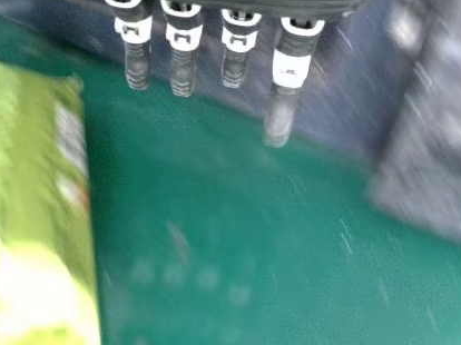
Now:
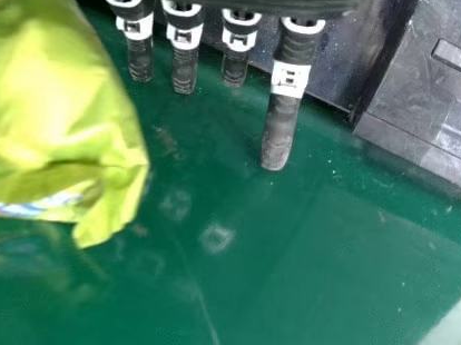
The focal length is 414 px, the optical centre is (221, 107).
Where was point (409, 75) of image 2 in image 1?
[417, 152]
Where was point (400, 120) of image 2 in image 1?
[413, 192]
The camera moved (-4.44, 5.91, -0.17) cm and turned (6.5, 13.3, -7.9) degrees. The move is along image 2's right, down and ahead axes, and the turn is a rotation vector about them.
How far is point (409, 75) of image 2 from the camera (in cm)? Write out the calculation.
Same point in image 1: (417, 152)
Lens distortion: too large to triangulate
Depth: about 17.0 cm
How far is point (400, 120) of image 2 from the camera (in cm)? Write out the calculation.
Same point in image 1: (413, 192)
Lens distortion: too large to triangulate
Depth: about 17.7 cm
